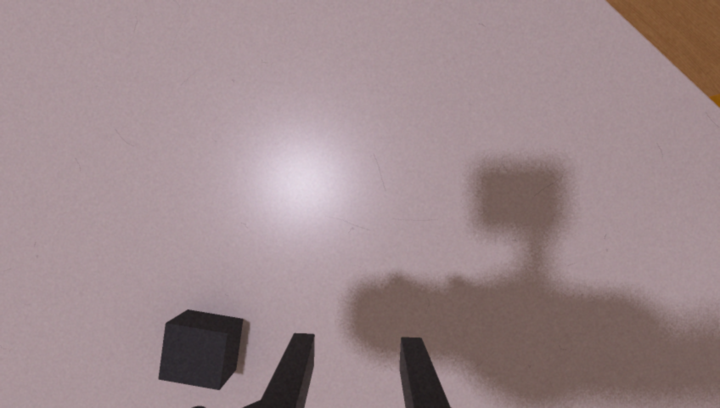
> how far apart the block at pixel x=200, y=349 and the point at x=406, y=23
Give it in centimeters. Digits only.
24.3
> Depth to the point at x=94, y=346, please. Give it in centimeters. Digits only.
29.5
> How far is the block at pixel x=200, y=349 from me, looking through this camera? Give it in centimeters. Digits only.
26.0
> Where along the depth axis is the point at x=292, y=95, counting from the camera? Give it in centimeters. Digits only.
28.1
